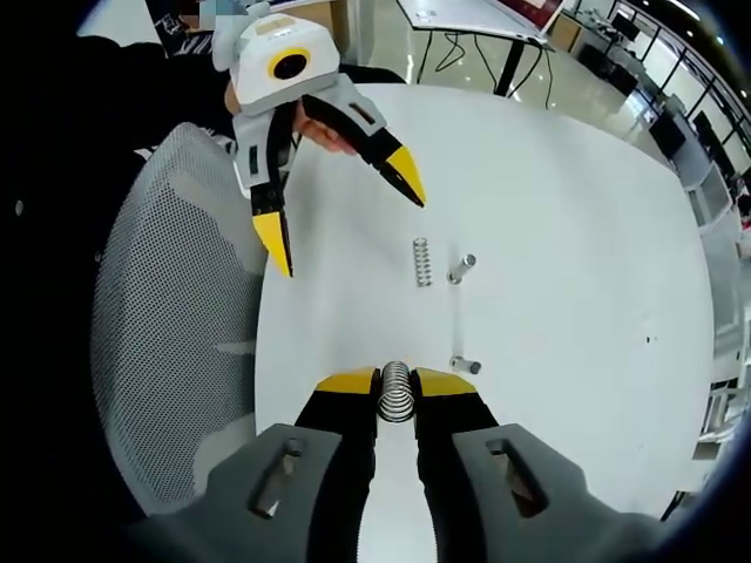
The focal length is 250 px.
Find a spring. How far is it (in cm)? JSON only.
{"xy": [424, 272], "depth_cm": 27.2}
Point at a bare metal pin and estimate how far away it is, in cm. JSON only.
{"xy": [458, 272], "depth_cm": 24.9}
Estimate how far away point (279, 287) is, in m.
0.27
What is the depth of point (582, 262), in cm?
27.9
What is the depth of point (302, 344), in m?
0.24
